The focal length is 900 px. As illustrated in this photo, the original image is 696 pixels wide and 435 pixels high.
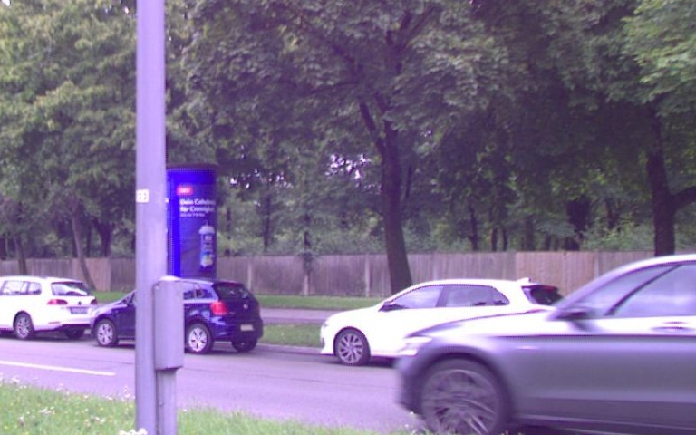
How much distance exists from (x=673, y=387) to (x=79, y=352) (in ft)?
42.4

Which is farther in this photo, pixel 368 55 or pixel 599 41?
pixel 599 41

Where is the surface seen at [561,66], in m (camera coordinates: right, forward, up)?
(4.01, 18.68, 2.84)

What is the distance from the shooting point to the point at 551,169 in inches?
944

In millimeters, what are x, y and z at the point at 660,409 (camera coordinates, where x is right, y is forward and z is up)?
(2164, 6863, -1328)

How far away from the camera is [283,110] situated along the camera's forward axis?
19163 millimetres

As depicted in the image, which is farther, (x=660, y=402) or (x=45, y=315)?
(x=45, y=315)

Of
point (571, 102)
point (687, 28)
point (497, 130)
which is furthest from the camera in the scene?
point (497, 130)

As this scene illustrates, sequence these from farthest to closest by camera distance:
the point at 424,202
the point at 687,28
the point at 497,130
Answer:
the point at 424,202 → the point at 497,130 → the point at 687,28

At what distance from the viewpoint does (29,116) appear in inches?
972

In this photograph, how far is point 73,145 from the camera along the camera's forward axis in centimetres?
2606

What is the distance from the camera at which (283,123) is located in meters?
19.1

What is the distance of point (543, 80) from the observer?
19158 millimetres

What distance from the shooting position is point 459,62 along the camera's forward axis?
14558 mm

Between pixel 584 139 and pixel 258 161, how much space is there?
12228mm

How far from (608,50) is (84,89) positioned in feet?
47.3

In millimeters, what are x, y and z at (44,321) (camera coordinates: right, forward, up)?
(-6786, 19471, -2264)

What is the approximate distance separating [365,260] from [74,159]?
54.2 feet

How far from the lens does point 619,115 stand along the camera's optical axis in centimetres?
2098

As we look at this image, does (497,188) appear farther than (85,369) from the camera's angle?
Yes

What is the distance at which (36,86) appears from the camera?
26350 mm

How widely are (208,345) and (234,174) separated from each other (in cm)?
1788

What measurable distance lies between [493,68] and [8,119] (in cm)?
1626
